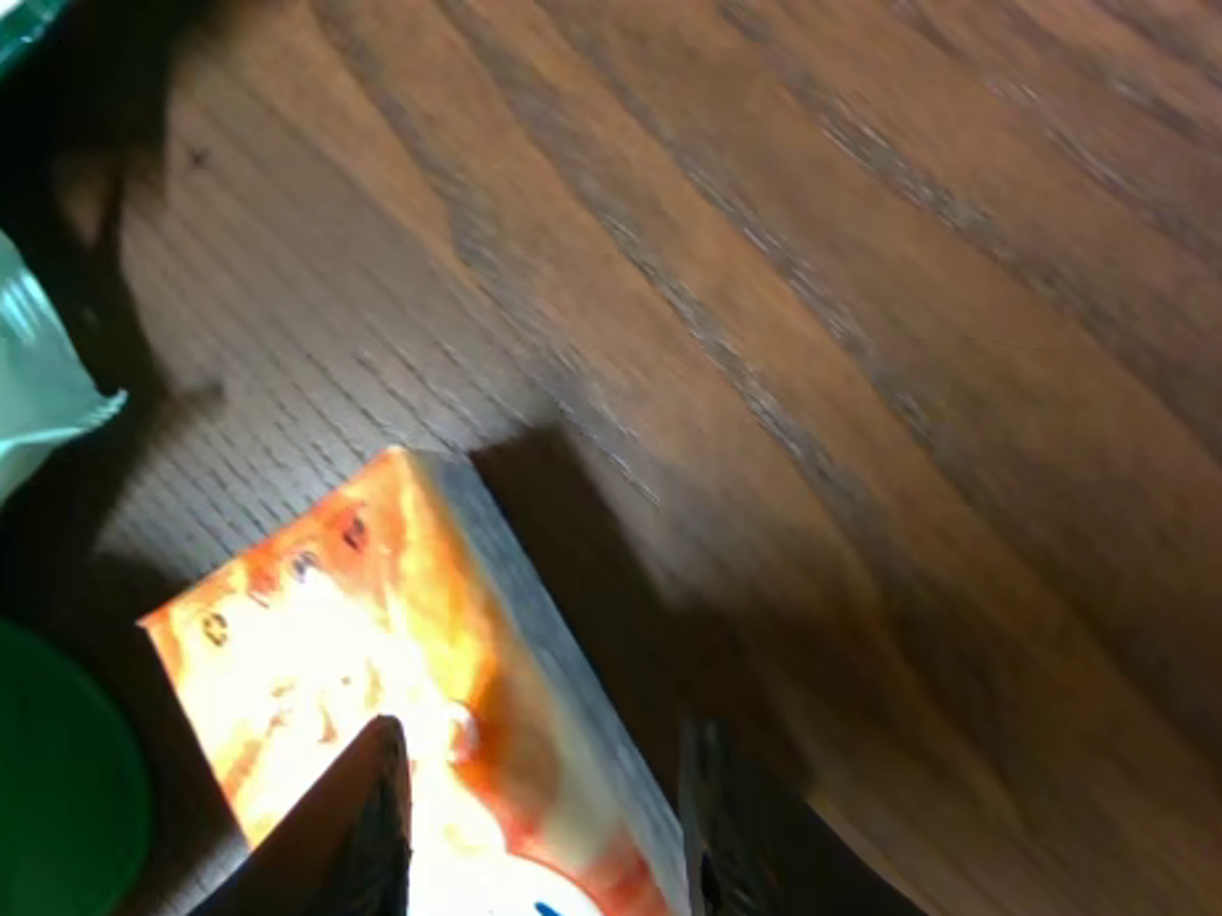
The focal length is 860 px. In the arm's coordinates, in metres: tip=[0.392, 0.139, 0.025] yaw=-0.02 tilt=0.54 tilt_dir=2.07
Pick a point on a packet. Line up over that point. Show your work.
Packet: at (378, 616)
Going straight down, the gripper lands at: (544, 763)
Gap right in the image ~ -0.020 m
Gap up in the image ~ 0.018 m
Image right, in the arm's axes = (cos(yaw), sin(yaw)) = (cos(-0.02), sin(-0.02)) = (1.000, -0.020)
Image up, in the arm's axes = (-sin(yaw), cos(yaw)) = (0.020, 1.000)
Move = gap right * image right + gap up * image up = -0.020 * (1.000, -0.020) + 0.018 * (0.020, 1.000) = (-0.020, 0.018) m
New position = tip + move = (0.392, 0.139) + (-0.020, 0.018) = (0.372, 0.157) m
Length of the move = sqrt((-0.020)**2 + 0.018**2) = 0.027 m
Lined up already (within 0.02 m)? 0.027 >= 0.02, so no
